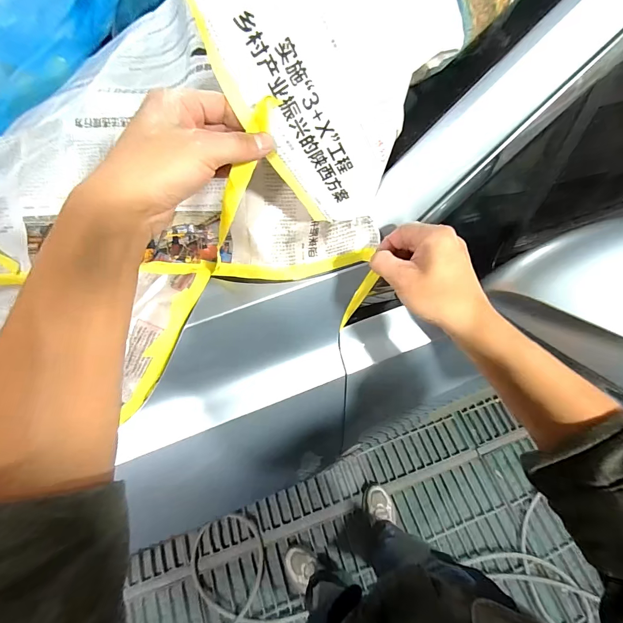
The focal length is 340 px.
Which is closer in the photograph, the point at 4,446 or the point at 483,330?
the point at 4,446

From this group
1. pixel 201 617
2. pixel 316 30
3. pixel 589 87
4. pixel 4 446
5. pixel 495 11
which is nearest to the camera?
pixel 4 446

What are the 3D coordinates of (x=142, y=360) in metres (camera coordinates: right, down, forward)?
(-0.176, 0.051, 0.354)

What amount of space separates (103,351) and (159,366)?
182 mm

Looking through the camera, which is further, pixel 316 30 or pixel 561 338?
pixel 561 338

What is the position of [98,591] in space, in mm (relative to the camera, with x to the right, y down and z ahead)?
(-100, 132, 159)

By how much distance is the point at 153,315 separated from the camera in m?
0.349

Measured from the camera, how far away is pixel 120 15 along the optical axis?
62.1 cm

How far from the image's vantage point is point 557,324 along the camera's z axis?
318mm

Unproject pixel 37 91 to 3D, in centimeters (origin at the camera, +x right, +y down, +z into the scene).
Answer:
(-39.3, -31.6, 48.6)

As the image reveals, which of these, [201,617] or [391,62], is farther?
[201,617]

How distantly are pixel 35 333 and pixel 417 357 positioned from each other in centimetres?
40.9

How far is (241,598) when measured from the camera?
3.744ft

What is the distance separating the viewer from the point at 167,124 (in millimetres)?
204

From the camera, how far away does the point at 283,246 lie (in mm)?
367

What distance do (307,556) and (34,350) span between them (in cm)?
128.2

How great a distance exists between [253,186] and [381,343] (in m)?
0.242

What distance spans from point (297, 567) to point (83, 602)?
1.229m

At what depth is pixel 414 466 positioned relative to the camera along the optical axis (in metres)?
1.328

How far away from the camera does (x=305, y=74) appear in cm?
23.5

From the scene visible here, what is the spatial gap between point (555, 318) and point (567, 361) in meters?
0.042

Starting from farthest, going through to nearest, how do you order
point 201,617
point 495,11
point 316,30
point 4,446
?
point 201,617 > point 495,11 > point 316,30 > point 4,446

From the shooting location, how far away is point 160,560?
118.5 cm
